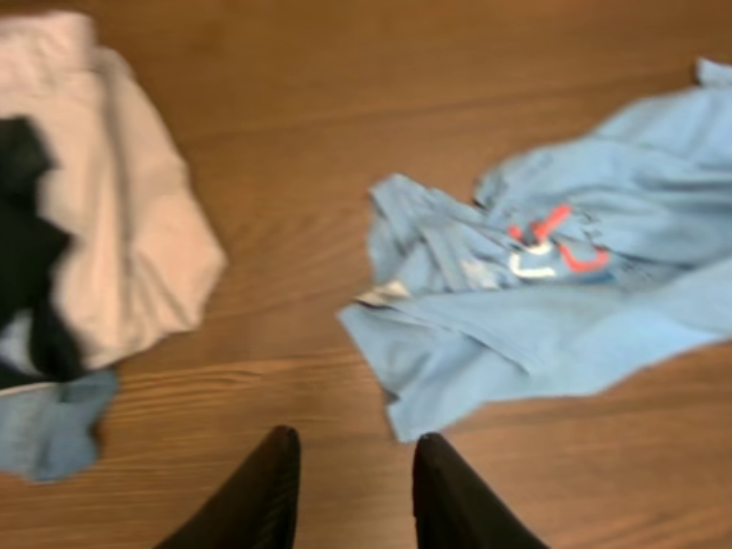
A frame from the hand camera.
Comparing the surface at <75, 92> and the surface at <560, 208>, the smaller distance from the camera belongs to the surface at <75, 92>.
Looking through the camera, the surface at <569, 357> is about 0.414 m away.
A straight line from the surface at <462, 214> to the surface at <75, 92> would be 0.322 m long.
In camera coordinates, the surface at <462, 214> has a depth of 0.439 m.
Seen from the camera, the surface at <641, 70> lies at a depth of 0.467 m.
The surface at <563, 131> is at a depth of 0.456 m.
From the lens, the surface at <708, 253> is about 0.424 m away.
